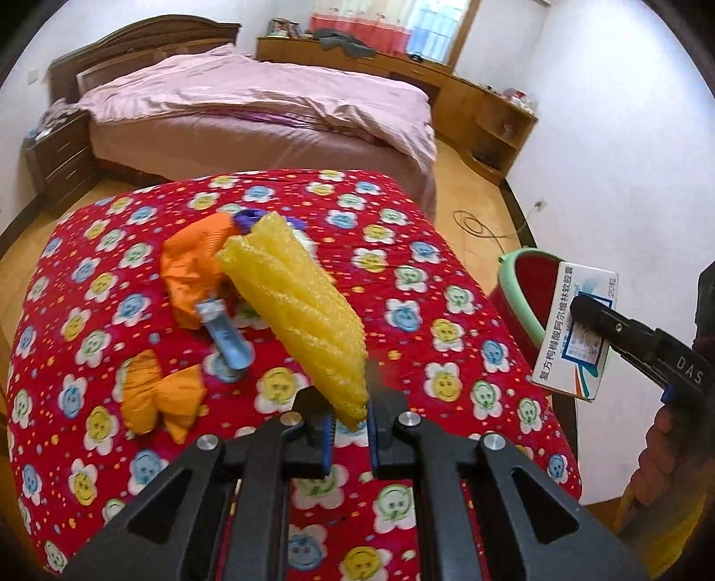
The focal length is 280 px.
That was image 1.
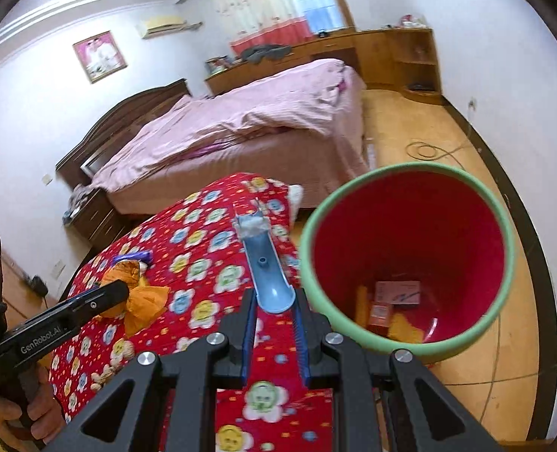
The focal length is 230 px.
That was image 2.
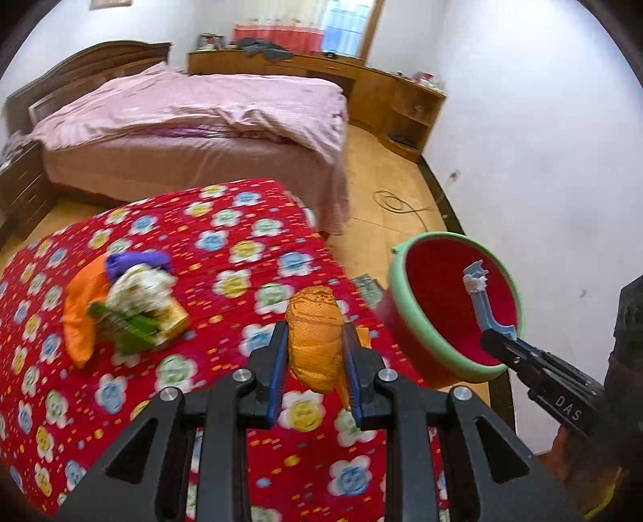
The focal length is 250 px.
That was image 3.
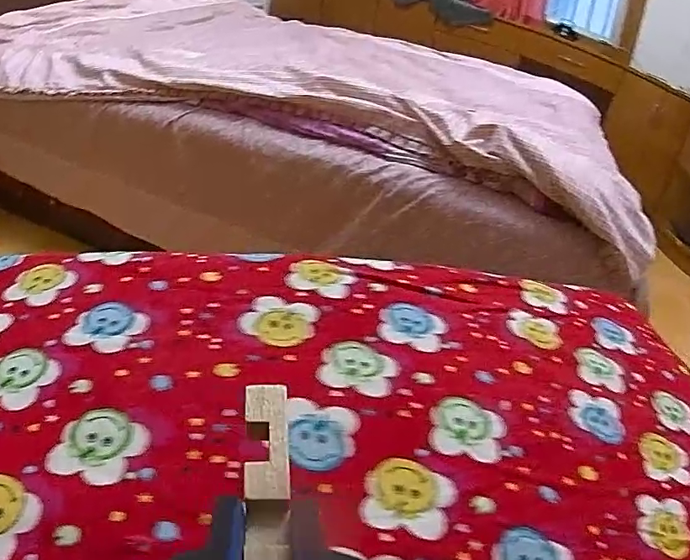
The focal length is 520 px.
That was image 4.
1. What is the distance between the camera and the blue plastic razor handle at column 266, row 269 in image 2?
127 millimeters.
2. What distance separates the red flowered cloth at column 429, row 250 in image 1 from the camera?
325 millimeters.
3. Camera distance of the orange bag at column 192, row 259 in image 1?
210 millimeters.
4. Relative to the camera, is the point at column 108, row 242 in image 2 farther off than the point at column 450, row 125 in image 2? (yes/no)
Yes.
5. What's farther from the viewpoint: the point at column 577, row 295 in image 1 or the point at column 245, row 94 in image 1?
The point at column 245, row 94 in image 1.
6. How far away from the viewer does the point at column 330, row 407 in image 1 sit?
86 millimeters.
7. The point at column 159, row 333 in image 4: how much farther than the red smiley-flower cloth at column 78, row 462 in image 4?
70 millimeters.
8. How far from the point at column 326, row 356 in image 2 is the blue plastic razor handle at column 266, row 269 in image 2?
64 millimeters.
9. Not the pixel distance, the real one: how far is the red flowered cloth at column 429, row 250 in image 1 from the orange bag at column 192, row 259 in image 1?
261 millimeters.
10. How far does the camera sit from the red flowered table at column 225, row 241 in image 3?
290 millimeters.
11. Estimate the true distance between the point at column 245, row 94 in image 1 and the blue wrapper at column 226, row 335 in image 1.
1080 millimeters.
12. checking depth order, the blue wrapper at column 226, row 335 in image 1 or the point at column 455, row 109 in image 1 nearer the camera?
The blue wrapper at column 226, row 335 in image 1.
